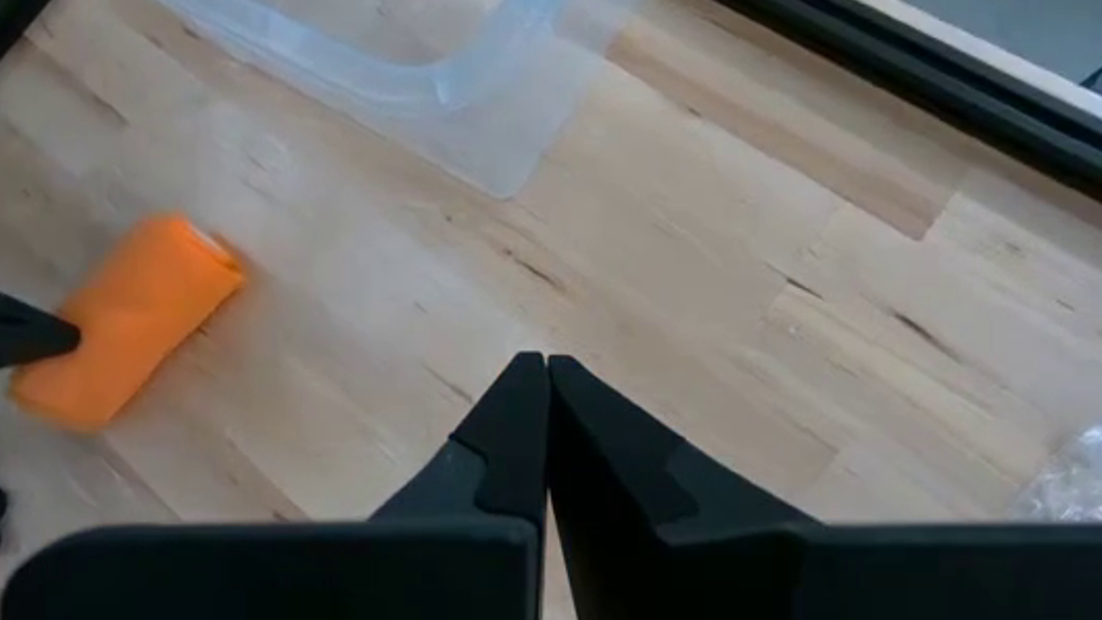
From the image, the width of the bandage at (128, 341) is estimated at 5.2 centimetres.
A ruler laid along the bandage at (128, 341) would read about 11.4 centimetres.
In camera coordinates, the bandage at (128, 341) has a depth of 31.8 centimetres.
